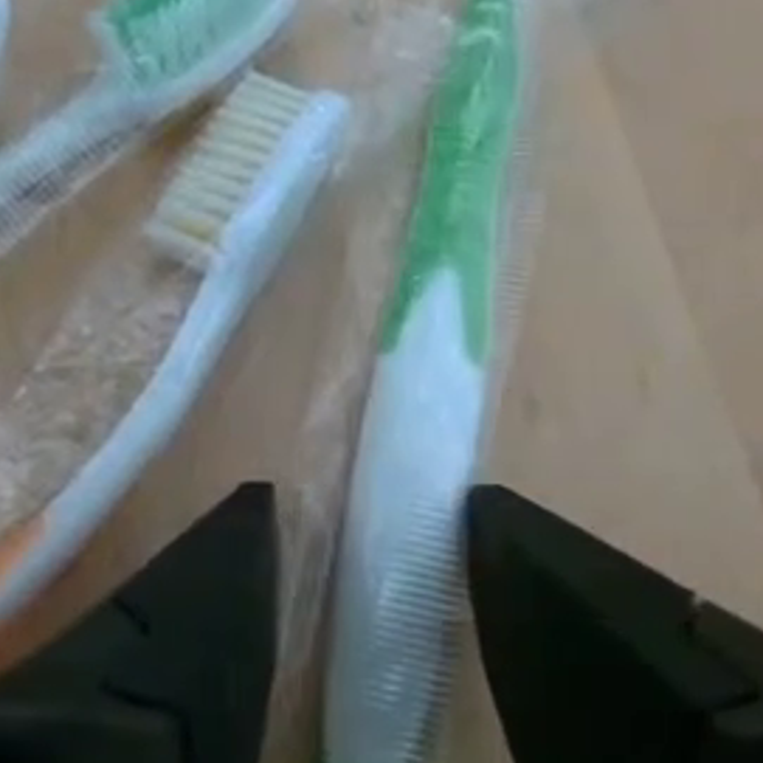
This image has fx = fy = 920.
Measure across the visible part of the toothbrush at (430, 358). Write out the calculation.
Actual span ≈ 1.3 cm
Edge pixels: (382, 352), (488, 366)
Span in the image = √((488 − 382)² + (366 − 352)²) = 107 px
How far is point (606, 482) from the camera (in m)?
0.112
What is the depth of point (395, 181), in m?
0.119
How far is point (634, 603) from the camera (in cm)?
7.3
